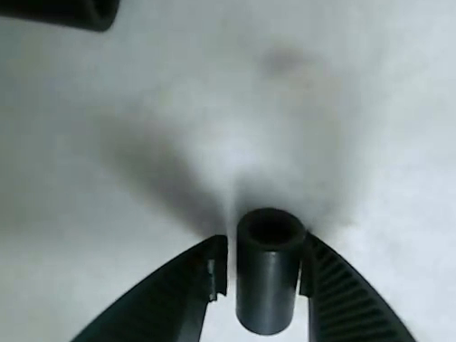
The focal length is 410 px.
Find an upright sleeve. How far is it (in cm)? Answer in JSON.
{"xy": [270, 284], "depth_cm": 12.8}
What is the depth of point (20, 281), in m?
0.18
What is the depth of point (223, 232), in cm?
15.1
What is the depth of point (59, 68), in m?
0.12
